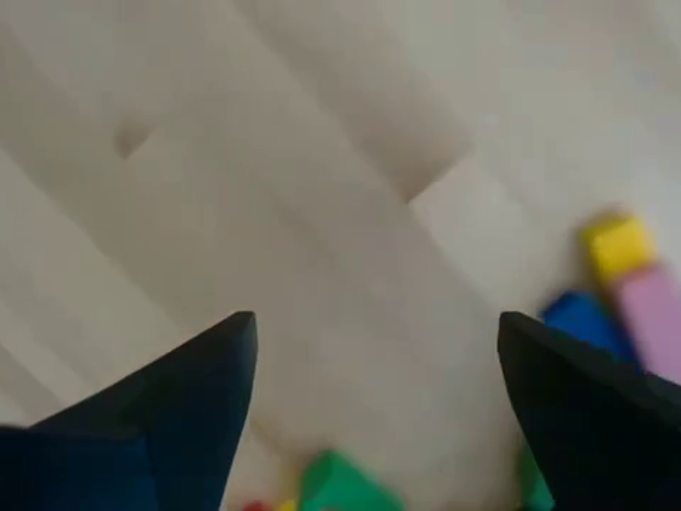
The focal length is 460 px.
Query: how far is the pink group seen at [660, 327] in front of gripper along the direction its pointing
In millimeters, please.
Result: 91 millimeters in the pointing direction.
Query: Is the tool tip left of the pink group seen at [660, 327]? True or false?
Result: true
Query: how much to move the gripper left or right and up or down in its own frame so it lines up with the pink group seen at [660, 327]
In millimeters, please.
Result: Move the gripper 139 millimeters to the right and 52 millimeters down.
